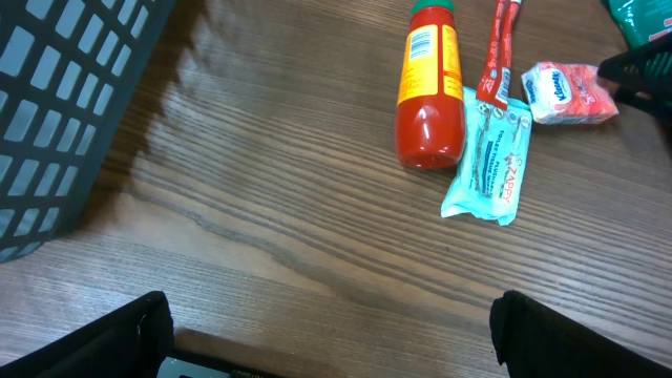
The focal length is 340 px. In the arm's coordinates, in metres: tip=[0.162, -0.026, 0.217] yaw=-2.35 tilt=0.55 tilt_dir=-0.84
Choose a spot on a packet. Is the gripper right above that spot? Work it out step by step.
Packet: at (568, 99)
Spot straight below the gripper: (326, 247)
Error right in the image ≈ 0.217 m
Error up in the image ≈ 0.137 m
Image right, in the arm's axes = (cos(yaw), sin(yaw)) = (cos(-2.35), sin(-2.35)) = (-0.703, -0.711)
Image up, in the arm's axes = (-sin(yaw), cos(yaw)) = (0.711, -0.703)
Move = error right × image right + error up × image up = 0.217 × (-0.703, -0.711) + 0.137 × (0.711, -0.703) = (-0.055, -0.251) m
Goal = tip + move = (0.162, -0.026) + (-0.055, -0.251) = (0.107, -0.277) m
Length of the move = √((-0.055)² + (-0.251)²) = 0.257 m
Lined up (within 0.02 m)? 0.257 ≥ 0.02, so no
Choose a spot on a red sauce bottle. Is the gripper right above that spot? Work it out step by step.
Red sauce bottle: at (431, 135)
Spot straight below the gripper: (326, 247)
Error right in the image ≈ 0.085 m
Error up in the image ≈ 0.096 m
Image right, in the arm's axes = (cos(yaw), sin(yaw)) = (cos(-2.35), sin(-2.35)) = (-0.703, -0.711)
Image up, in the arm's axes = (-sin(yaw), cos(yaw)) = (0.711, -0.703)
Move = error right × image right + error up × image up = 0.085 × (-0.703, -0.711) + 0.096 × (0.711, -0.703) = (0.009, -0.128) m
Goal = tip + move = (0.162, -0.026) + (0.009, -0.128) = (0.171, -0.154) m
Length of the move = √(0.009² + (-0.128)²) = 0.128 m
Lined up (within 0.02 m)? 0.128 ≥ 0.02, so no
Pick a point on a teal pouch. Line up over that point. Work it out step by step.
Teal pouch: at (484, 192)
Spot straight below the gripper: (326, 247)
Error right in the image ≈ 0.142 m
Error up in the image ≈ 0.052 m
Image right, in the arm's axes = (cos(yaw), sin(yaw)) = (cos(-2.35), sin(-2.35)) = (-0.703, -0.711)
Image up, in the arm's axes = (-sin(yaw), cos(yaw)) = (0.711, -0.703)
Move = error right × image right + error up × image up = 0.142 × (-0.703, -0.711) + 0.052 × (0.711, -0.703) = (-0.063, -0.138) m
Goal = tip + move = (0.162, -0.026) + (-0.063, -0.138) = (0.099, -0.164) m
Length of the move = √((-0.063)² + (-0.138)²) = 0.152 m
Lined up already (within 0.02 m)? 0.152 ≥ 0.02, so no
